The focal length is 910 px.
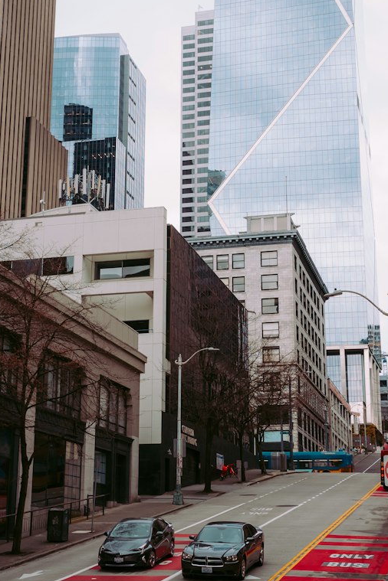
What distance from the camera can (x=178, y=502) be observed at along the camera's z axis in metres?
54.1

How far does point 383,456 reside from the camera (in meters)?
34.3

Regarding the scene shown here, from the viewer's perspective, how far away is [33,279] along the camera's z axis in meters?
41.0

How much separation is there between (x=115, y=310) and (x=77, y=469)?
74.7 ft

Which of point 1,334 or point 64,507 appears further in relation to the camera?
point 64,507

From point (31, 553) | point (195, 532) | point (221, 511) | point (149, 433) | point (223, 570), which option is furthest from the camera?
point (149, 433)

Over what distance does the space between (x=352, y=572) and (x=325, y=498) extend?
86.9ft

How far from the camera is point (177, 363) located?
66.8m

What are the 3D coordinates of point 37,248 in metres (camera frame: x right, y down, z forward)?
(-12.91, -3.48, 74.60)

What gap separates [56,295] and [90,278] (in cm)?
1879

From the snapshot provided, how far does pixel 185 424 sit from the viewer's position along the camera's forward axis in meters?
74.4

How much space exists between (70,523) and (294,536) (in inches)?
465

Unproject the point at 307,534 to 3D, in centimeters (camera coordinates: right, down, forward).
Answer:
(490, 1058, 3970)

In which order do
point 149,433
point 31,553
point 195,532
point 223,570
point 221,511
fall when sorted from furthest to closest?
point 149,433
point 221,511
point 195,532
point 31,553
point 223,570

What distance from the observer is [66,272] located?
243ft

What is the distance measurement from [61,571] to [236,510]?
67.7ft

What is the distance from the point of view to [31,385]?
118ft

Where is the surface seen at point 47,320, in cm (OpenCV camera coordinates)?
(-610, 124, 3776)

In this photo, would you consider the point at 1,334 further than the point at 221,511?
No

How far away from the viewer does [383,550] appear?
115ft

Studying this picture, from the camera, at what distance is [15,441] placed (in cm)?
4208

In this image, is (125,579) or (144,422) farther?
(144,422)

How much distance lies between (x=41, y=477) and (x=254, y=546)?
16.8m
